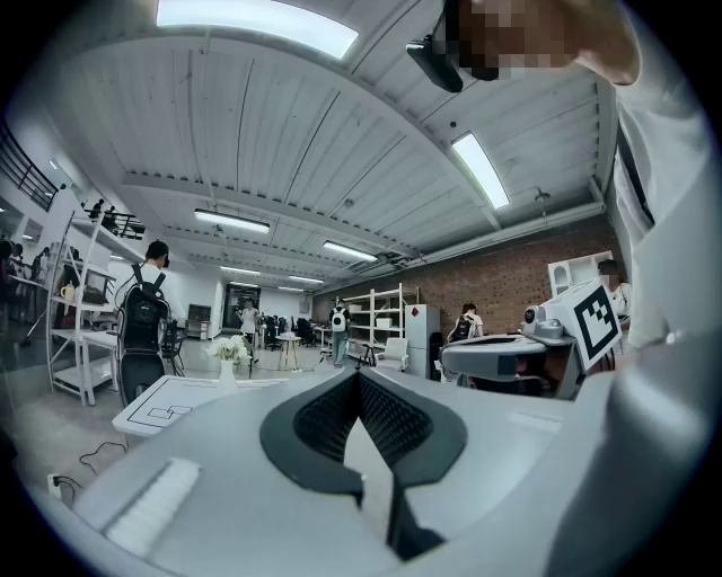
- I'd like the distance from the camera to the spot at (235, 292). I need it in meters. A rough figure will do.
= 5.04
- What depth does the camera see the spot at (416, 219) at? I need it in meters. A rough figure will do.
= 2.78
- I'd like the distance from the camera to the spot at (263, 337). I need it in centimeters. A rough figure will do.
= 526
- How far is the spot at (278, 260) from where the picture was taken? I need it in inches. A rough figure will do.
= 189
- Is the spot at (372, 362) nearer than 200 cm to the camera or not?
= no
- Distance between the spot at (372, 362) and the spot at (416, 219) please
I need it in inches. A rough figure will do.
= 128
